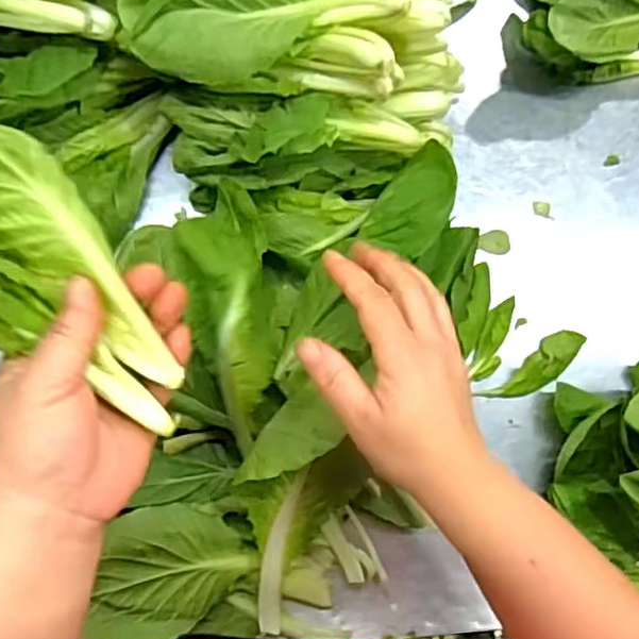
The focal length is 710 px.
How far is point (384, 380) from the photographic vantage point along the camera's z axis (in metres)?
0.38

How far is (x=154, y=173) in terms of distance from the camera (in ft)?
1.81

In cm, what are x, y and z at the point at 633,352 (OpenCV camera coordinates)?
(25.8, 2.9, 56.3)

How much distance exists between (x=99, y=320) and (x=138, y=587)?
0.20 m

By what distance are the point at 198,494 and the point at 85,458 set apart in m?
0.15

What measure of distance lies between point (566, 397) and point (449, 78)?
24.4 cm

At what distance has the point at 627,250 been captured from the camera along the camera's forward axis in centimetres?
58.0

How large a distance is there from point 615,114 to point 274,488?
414 mm

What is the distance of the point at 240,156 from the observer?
0.49m

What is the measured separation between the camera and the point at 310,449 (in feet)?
1.40

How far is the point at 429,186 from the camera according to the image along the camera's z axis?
506mm

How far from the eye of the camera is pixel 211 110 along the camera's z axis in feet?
1.64

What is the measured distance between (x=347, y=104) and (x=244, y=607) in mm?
351

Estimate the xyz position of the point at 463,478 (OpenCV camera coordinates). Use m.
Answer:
(0.077, 0.086, 0.364)

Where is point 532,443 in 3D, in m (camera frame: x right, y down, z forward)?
(0.167, 0.099, 0.534)

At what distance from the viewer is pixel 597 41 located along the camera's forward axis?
1.820 feet

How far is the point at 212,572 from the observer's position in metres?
0.46

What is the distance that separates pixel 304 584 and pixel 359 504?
0.07 m
